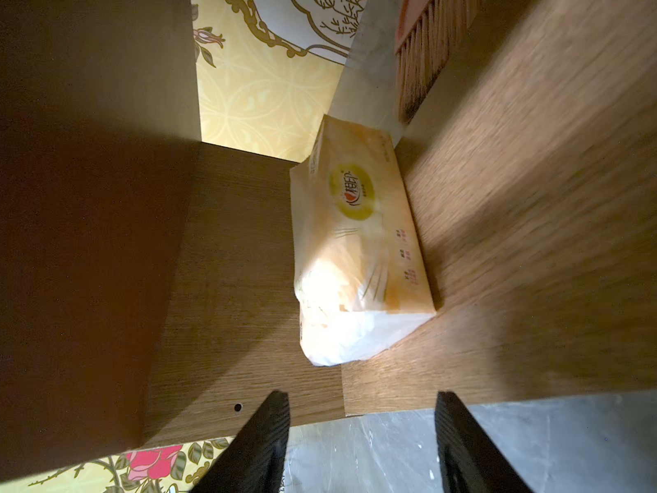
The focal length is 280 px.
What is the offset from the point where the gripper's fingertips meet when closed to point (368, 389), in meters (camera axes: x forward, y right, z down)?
(0.102, 0.019, 0.045)

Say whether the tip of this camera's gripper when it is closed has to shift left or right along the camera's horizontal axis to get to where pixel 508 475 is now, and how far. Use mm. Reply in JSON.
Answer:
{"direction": "right", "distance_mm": 30}

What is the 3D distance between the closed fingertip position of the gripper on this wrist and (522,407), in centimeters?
6.7

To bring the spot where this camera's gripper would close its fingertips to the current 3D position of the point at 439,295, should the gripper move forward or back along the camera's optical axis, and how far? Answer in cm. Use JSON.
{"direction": "forward", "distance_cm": 3.6}

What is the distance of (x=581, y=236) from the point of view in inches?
2.91

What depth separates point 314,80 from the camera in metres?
0.473

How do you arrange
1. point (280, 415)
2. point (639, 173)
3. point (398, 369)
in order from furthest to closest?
point (398, 369) > point (280, 415) > point (639, 173)

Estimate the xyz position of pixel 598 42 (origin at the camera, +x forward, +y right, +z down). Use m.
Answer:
(0.071, 0.077, -0.055)

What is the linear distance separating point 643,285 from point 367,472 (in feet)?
0.719

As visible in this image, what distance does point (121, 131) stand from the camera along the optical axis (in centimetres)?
15.0

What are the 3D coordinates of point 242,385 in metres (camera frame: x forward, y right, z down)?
(0.227, -0.066, 0.103)

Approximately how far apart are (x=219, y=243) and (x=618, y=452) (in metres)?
0.284

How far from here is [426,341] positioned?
0.138m

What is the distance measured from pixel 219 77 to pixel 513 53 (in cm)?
46.4

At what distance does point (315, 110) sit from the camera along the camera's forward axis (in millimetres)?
516

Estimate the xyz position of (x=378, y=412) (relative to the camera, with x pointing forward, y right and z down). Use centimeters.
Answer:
(18.1, 3.4, 10.3)

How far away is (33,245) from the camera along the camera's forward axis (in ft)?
0.339

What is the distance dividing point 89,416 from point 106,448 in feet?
0.101

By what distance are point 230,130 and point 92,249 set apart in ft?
1.486

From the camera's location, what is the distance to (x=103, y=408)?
15.6 centimetres

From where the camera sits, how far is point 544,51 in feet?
0.285

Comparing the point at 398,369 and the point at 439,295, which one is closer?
the point at 439,295

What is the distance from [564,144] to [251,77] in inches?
18.94

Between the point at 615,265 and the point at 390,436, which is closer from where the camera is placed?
the point at 615,265

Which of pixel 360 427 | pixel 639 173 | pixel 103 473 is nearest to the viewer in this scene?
pixel 639 173

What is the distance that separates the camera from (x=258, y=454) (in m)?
0.073

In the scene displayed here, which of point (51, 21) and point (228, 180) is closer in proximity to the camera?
point (51, 21)
